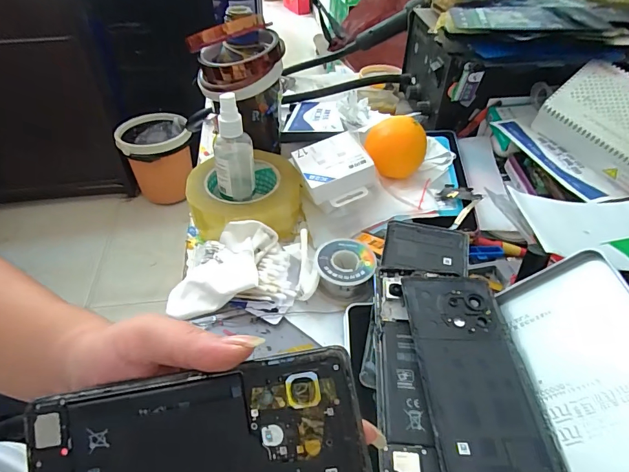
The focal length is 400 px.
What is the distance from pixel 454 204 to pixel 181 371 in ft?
1.085

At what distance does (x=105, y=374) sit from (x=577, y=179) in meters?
0.451

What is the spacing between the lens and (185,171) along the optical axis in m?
1.560

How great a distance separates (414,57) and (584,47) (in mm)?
227

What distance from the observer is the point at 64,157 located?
1.481 m

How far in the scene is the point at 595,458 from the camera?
236mm

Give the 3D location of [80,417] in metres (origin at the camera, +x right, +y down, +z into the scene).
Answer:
(-0.115, 0.089, 0.192)

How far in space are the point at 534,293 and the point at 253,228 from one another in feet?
0.794

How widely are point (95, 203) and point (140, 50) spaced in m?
0.629

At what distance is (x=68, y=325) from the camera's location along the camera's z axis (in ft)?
0.776

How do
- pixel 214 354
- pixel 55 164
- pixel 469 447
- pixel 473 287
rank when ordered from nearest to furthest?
pixel 214 354 < pixel 469 447 < pixel 473 287 < pixel 55 164

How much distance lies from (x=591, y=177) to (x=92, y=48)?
4.602 feet

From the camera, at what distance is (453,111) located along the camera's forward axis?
52.7 centimetres

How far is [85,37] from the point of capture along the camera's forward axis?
123.2cm

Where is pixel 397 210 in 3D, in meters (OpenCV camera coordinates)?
(0.082, -0.025, 0.402)

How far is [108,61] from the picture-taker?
1294 millimetres

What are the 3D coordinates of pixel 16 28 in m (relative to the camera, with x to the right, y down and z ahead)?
(-0.917, -0.636, 1.204)

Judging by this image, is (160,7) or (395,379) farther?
(160,7)

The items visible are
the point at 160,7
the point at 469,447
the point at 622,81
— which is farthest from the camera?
the point at 160,7

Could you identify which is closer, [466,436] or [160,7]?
[466,436]

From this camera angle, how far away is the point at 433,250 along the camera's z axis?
0.362 metres

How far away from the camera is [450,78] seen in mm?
498

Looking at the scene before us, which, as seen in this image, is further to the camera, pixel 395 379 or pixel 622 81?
pixel 622 81
